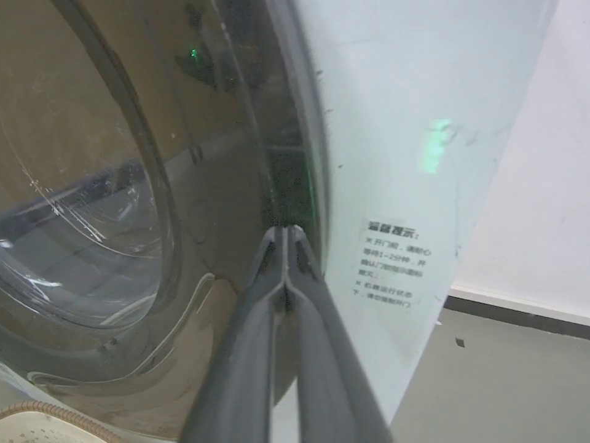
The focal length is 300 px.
The spot at pixel (x=584, y=295) has a depth from the camera of 65.6 centimeters.
Weighing the spot at pixel (x=395, y=299) against the spot at pixel (x=528, y=223) for camera distance, the nearer is the spot at pixel (x=395, y=299).
Comparing the spot at pixel (x=370, y=66) with the spot at pixel (x=469, y=336), the nearer to the camera is the spot at pixel (x=370, y=66).
